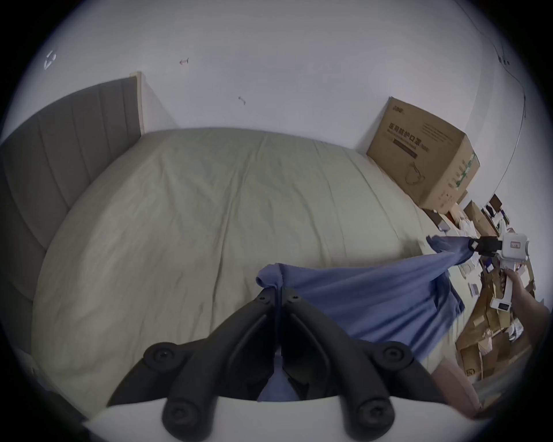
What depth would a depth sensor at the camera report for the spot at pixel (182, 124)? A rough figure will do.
73 centimetres

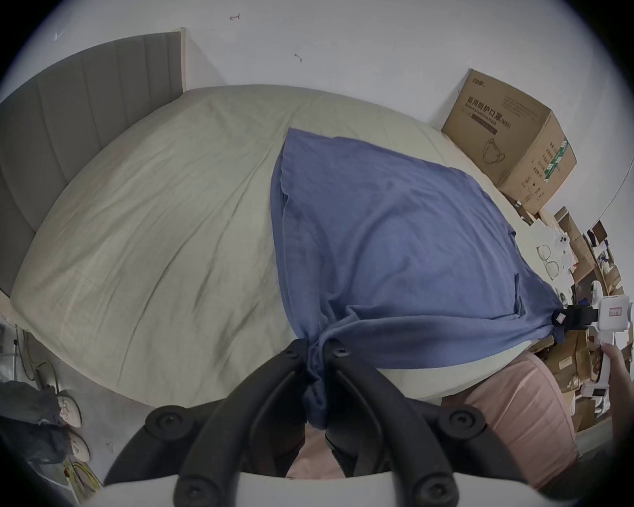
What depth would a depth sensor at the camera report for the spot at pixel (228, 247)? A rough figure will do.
20 centimetres

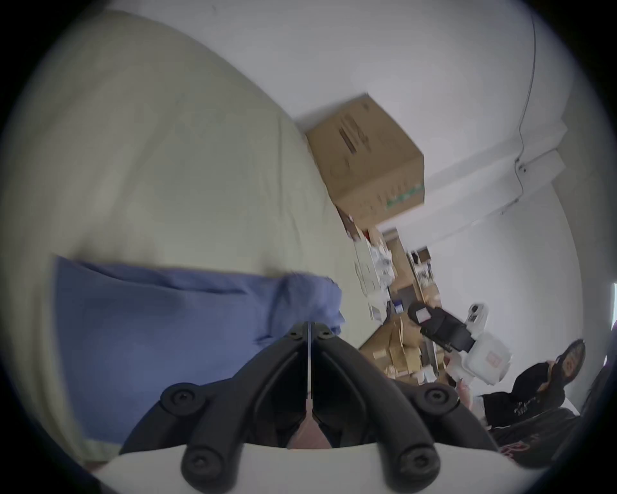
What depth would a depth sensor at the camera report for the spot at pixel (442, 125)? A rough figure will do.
108 centimetres

